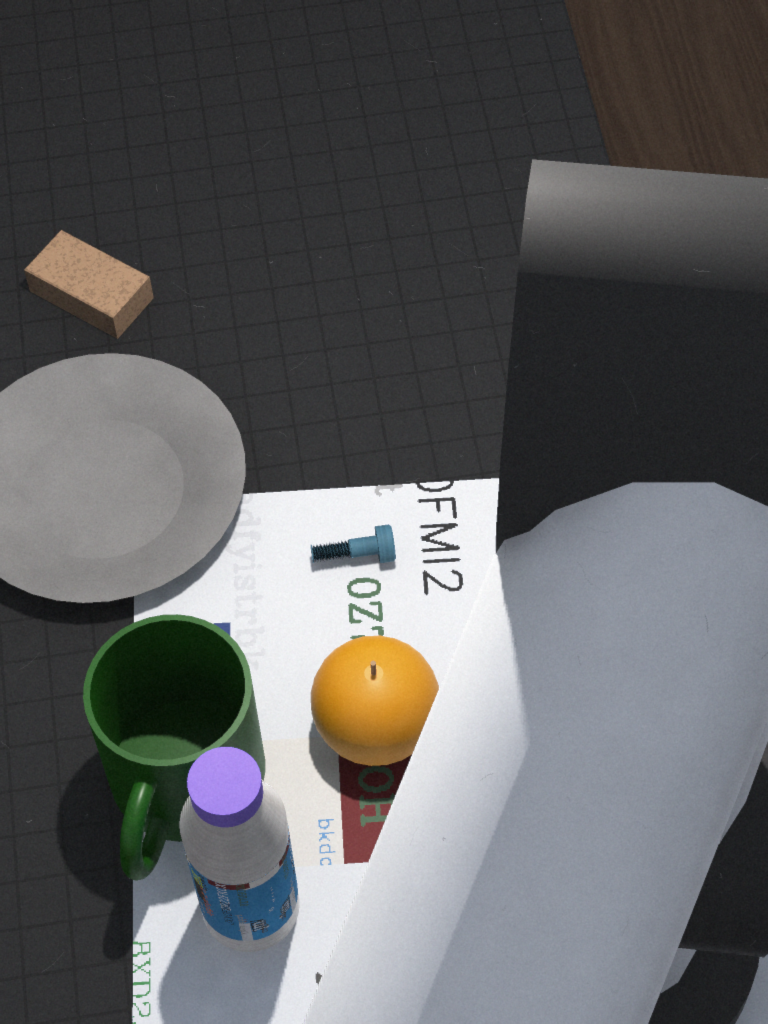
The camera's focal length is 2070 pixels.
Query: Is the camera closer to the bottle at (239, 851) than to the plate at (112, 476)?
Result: Yes.
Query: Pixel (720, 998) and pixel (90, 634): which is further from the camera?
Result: pixel (90, 634)
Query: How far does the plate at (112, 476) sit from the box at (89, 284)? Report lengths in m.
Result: 0.116
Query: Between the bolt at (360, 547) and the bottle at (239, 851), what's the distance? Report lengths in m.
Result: 0.228
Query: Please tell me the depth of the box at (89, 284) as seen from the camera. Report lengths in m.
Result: 1.125
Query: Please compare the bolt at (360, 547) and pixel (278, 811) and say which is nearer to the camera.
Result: pixel (278, 811)
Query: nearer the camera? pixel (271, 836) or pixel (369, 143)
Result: pixel (271, 836)
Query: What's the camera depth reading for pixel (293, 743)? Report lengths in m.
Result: 1.002
